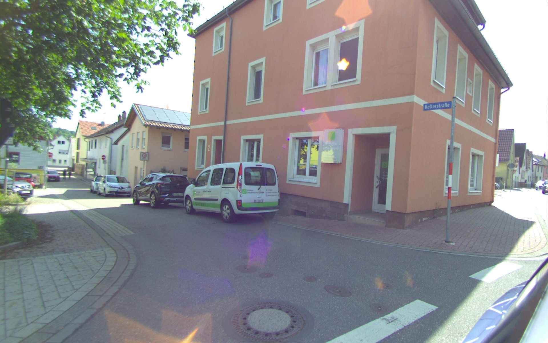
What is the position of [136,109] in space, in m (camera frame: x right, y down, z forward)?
(-11.13, -4.65, 23.54)

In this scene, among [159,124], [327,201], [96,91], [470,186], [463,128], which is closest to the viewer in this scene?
[327,201]

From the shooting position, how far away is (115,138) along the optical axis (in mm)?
29912

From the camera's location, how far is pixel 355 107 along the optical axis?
756 cm

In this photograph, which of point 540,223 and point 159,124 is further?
point 159,124

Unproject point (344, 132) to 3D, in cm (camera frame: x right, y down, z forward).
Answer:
(207, -97, 798)

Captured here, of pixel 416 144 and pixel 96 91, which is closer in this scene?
pixel 416 144

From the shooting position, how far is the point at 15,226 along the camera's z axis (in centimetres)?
753

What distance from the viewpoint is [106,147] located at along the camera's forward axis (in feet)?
116

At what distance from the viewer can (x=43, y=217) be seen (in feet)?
31.4

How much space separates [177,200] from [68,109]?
4227 mm

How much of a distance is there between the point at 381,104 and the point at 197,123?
987cm

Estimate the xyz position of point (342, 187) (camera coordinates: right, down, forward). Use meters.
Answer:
(2.07, 0.53, 8.08)

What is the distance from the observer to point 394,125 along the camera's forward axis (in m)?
6.78

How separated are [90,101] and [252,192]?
5.90 metres

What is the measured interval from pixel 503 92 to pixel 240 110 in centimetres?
1229

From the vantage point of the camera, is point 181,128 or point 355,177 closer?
point 355,177

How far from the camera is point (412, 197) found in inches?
282

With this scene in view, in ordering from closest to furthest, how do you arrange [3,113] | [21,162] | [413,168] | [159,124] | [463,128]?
[413,168] < [463,128] < [3,113] < [159,124] < [21,162]

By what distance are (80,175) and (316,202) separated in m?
56.8

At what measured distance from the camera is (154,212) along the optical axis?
37.1 feet

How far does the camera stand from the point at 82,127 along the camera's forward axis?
197 ft

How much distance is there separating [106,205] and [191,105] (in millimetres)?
6521
